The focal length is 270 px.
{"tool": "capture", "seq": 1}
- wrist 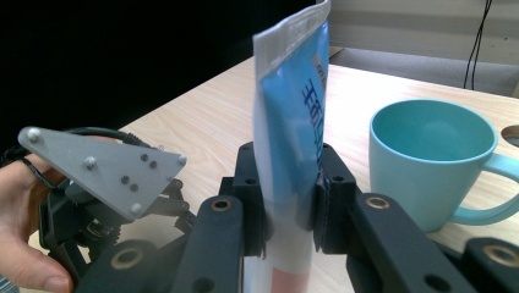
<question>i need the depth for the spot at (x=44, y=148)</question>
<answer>~13.9 cm</answer>
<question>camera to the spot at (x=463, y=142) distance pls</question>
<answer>~23.0 cm</answer>
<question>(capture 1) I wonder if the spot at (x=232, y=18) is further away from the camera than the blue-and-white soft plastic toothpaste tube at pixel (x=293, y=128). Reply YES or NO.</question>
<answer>YES</answer>
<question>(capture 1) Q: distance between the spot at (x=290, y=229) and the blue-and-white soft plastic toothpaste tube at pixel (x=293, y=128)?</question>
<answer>~3.3 cm</answer>
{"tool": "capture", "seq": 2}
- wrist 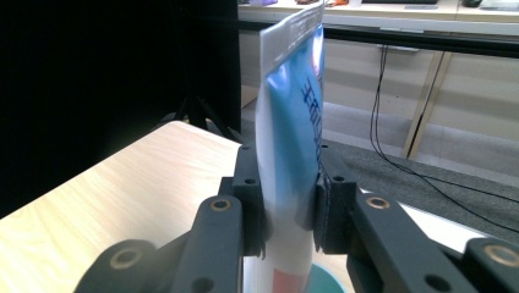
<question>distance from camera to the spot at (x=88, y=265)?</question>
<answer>~36.3 cm</answer>
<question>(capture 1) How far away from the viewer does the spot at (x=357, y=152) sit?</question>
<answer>~35.2 cm</answer>
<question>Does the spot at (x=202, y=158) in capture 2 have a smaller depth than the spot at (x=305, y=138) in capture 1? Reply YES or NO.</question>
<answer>NO</answer>
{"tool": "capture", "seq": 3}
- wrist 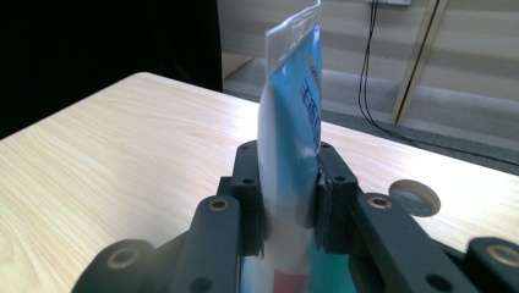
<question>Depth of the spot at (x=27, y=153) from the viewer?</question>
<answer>~38.3 cm</answer>
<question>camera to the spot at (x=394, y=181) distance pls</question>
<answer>~30.0 cm</answer>
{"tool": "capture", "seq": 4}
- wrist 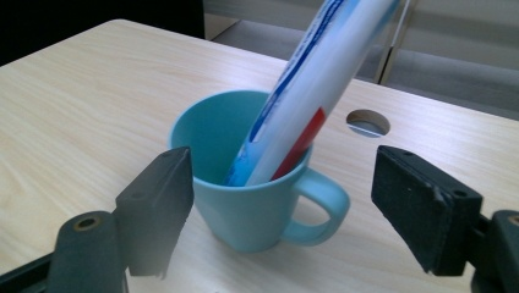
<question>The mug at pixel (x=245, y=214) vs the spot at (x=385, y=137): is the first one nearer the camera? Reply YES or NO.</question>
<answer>YES</answer>
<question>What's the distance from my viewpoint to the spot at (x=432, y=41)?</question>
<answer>~120.3 cm</answer>
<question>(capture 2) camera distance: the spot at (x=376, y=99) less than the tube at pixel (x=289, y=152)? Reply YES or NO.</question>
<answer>NO</answer>
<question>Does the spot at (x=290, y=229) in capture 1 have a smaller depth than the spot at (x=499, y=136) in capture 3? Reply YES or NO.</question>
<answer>YES</answer>
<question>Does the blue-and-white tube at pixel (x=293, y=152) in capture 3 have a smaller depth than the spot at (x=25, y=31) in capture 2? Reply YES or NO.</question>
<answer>YES</answer>
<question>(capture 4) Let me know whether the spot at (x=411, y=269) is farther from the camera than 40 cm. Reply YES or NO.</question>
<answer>NO</answer>
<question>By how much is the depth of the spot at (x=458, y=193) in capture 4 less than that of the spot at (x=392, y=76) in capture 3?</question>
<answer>123.8 cm</answer>
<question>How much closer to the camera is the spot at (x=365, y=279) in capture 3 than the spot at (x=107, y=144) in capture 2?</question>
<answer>117.5 cm</answer>
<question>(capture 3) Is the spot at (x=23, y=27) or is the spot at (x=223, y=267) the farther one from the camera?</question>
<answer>the spot at (x=23, y=27)</answer>
